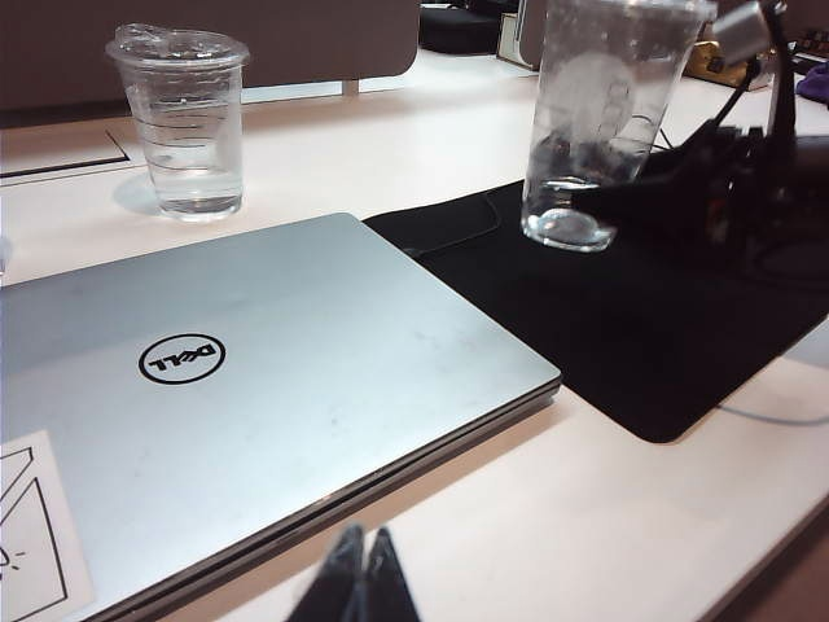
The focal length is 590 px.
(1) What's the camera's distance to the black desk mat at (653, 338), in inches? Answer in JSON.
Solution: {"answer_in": 14.8}
